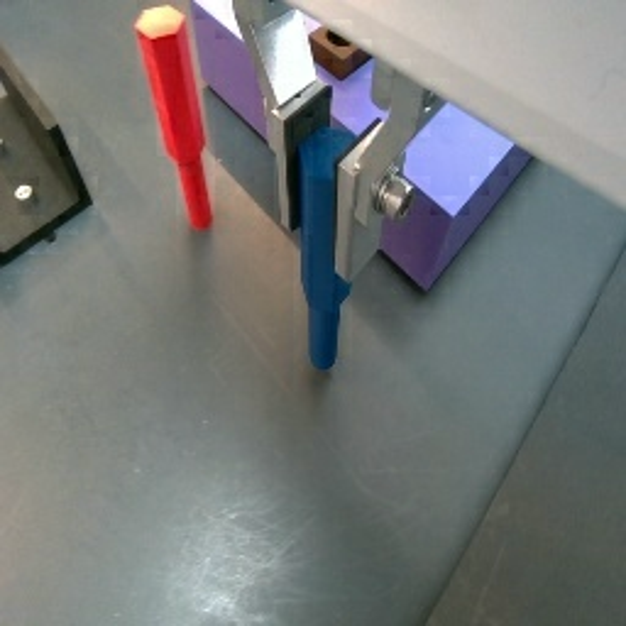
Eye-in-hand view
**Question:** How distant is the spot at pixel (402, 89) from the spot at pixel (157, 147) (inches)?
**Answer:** Looks like 9.6 in.

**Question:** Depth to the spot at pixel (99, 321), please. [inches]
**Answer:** About 8.8 in.

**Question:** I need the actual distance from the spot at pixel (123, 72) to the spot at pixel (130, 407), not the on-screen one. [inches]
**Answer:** Around 9.4 in, point to point.

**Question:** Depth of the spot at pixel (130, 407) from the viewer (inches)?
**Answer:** That's 8.0 in.

